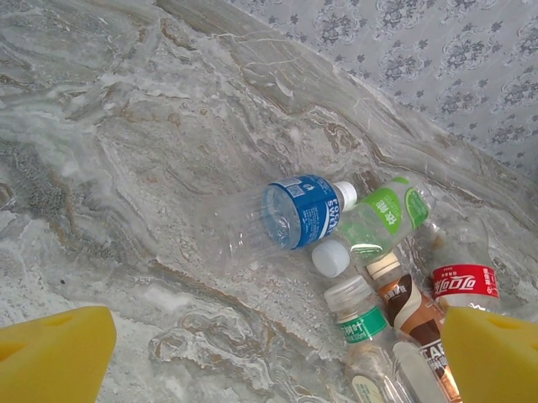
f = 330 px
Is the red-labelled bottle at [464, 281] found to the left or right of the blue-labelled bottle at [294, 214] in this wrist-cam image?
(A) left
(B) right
B
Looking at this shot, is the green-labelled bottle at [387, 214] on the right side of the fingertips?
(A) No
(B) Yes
B
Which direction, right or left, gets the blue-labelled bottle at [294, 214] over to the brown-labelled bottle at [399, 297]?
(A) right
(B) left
A
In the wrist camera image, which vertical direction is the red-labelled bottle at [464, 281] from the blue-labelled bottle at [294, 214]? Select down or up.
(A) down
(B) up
A
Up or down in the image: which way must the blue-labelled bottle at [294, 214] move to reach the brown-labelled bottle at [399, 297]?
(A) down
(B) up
A
